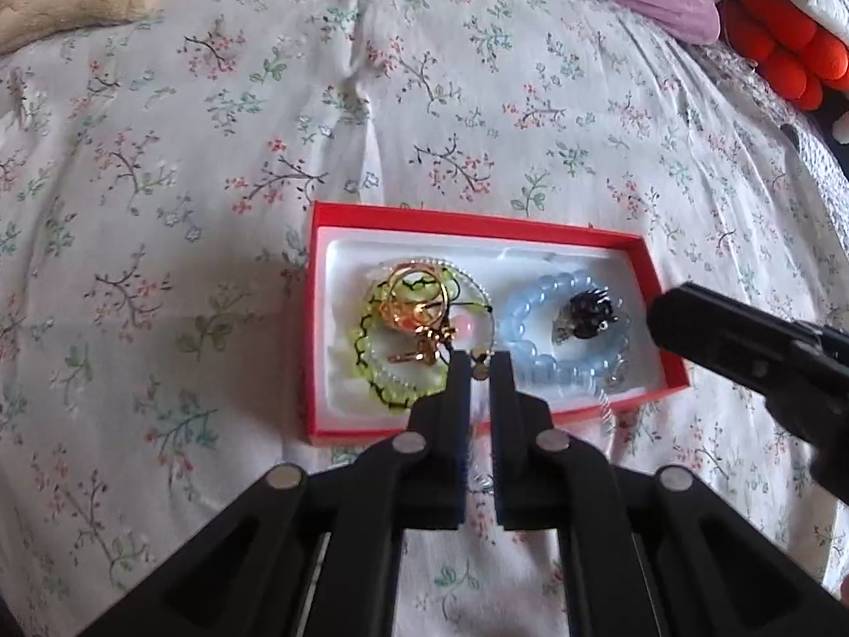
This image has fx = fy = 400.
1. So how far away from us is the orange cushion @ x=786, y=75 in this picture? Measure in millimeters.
630 millimeters
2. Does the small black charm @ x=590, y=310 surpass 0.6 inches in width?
Yes
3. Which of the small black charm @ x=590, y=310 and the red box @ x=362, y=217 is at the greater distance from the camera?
The small black charm
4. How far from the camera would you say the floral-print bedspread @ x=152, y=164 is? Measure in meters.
0.18 meters
